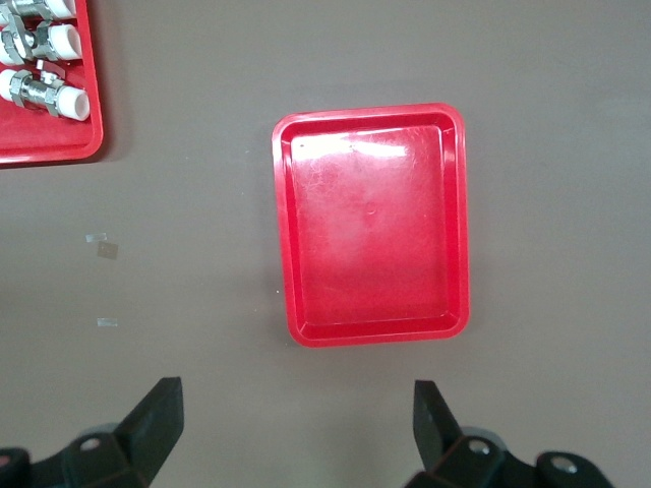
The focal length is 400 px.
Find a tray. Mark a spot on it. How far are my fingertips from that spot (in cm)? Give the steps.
Where the fingertips would meet: pixel (302, 388), depth ≈ 16.4 cm
Tray: pixel (371, 178), depth ≈ 57.1 cm
Ahead = object depth - fingertip depth = 57.1 - 16.4 = 40.7 cm
Right of the fingertips ≈ 7.4 cm
Down from the fingertips ≈ -15.7 cm
Total distance = sqrt(ahead^2 + right^2 + down^2) = sqrt(40.7^2 + 7.4^2 + (-15.7)^2) = 44.2 cm
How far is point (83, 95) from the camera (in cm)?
52.7
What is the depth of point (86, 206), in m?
0.577
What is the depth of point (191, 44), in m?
0.546
